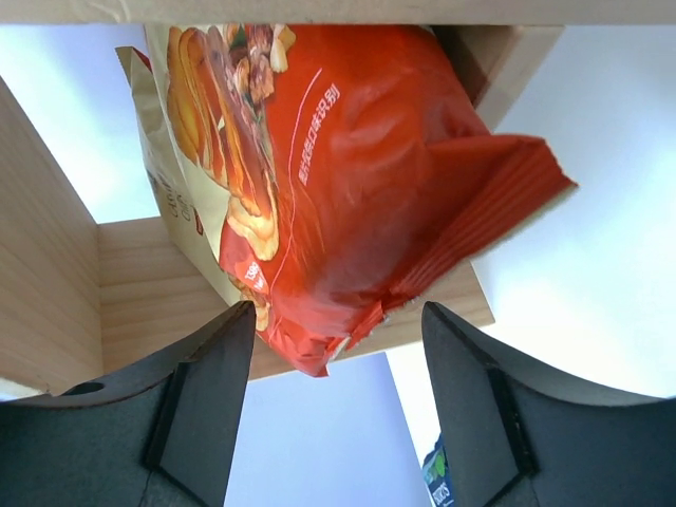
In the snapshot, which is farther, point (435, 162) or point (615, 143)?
point (615, 143)

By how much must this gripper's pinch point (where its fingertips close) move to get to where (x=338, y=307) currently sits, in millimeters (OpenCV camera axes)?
(0, 0, 15)

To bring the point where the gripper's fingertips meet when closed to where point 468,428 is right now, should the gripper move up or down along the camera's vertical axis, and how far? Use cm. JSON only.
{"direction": "down", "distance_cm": 2.1}

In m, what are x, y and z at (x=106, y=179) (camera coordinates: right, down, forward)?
(-0.317, -0.106, 0.550)

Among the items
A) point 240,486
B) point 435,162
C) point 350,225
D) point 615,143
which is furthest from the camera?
point 240,486

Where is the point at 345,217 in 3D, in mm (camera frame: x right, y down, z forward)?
(1, -11, 110)

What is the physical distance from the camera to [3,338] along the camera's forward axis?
0.741 ft

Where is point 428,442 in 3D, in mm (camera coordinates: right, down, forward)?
(149, 317, 710)

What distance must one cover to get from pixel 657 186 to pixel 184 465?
32.9 centimetres

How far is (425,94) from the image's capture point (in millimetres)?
87

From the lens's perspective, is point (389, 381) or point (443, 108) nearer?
point (443, 108)

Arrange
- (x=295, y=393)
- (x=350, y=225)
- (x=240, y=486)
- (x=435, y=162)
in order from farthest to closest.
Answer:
(x=295, y=393) > (x=240, y=486) > (x=350, y=225) > (x=435, y=162)

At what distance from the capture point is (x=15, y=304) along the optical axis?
0.803 ft

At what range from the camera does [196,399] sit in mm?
91

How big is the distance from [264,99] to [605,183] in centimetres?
29.9

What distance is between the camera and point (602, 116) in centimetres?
31.0

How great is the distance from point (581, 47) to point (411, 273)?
308mm

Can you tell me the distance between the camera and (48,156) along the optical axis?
33.6 cm

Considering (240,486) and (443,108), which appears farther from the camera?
(240,486)

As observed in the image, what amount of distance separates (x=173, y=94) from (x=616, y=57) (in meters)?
0.301

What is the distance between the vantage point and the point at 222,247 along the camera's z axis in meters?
0.231

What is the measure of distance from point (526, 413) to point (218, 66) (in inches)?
5.75

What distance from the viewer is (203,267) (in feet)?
1.379

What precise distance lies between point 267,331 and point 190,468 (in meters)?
0.282

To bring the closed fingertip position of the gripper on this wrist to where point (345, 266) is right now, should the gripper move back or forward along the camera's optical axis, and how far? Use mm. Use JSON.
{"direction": "back", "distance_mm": 20}

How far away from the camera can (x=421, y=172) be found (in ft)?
0.284

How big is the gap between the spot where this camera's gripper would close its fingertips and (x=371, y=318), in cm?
2.0
